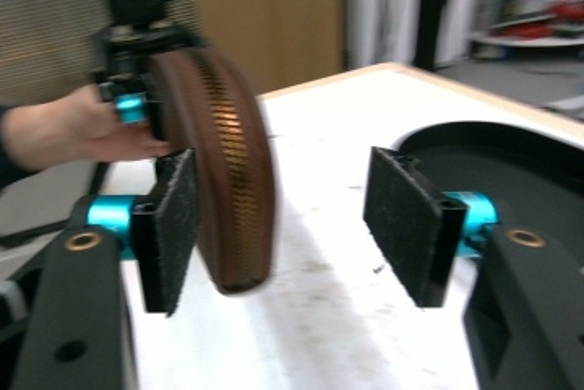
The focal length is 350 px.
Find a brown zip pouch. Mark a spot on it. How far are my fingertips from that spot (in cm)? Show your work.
Where the fingertips would meet: pixel (282, 221), depth ≈ 11.2 cm
Brown zip pouch: pixel (213, 124), depth ≈ 11.6 cm
Ahead = object depth − fingertip depth = 11.6 − 11.2 = 0.4 cm
Right of the fingertips ≈ -2.2 cm
Down from the fingertips ≈ -3.2 cm
Distance = √(ahead² + right² + down²) = √(0.4² + (-2.2)² + (-3.2)²) = 3.9 cm
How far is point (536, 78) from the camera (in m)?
2.007
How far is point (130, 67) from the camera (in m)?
0.232
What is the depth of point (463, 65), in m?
2.349
